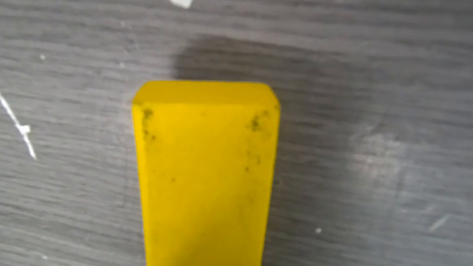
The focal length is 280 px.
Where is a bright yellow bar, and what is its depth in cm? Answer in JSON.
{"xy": [189, 252], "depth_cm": 7.0}
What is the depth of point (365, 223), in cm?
7.7
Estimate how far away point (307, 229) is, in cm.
8.2
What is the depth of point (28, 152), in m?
0.094
